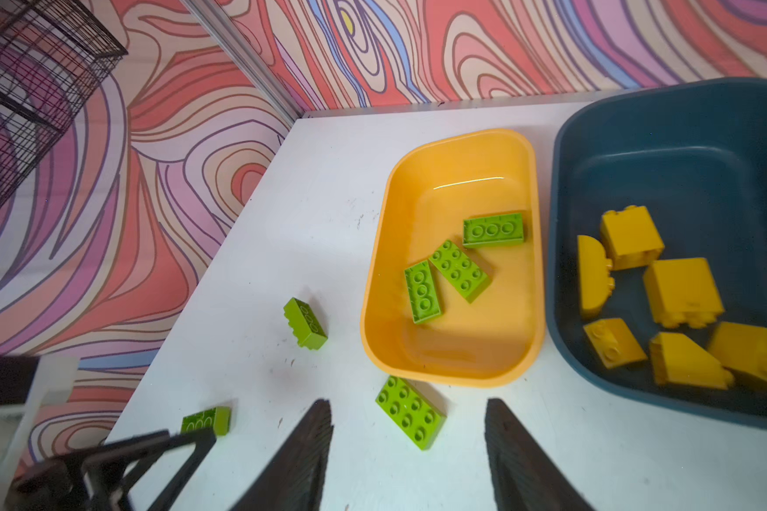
Ignoring sideways offset, the dark blue container near <719, 152> is ahead of the fingertips along the gripper's axis by 21.3 cm.
The forward offset of the yellow lego near <631, 238> from the gripper's fingertips along the gripper's pointing direction is 15.9 cm.
To line the gripper up with the yellow lego near <631, 238>, it needs to move 19.5 cm right.
Lining the jaws up with the dark blue container near <719, 152> requires a translation of 29.4 cm right and 3.9 cm up.
